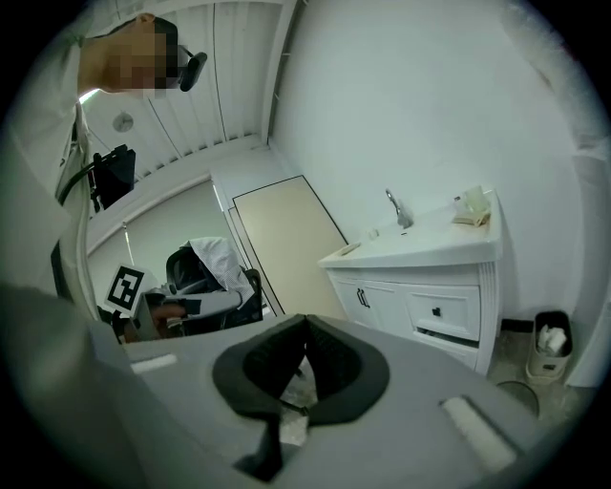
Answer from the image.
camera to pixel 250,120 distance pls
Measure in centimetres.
170.4 centimetres.
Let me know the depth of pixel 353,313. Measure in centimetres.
Estimated at 97.2 centimetres.
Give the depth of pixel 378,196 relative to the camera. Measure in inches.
36.8 inches.
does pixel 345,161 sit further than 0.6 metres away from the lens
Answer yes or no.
yes
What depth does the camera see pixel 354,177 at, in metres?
The depth is 1.045 metres.
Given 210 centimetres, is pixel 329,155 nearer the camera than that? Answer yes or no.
yes
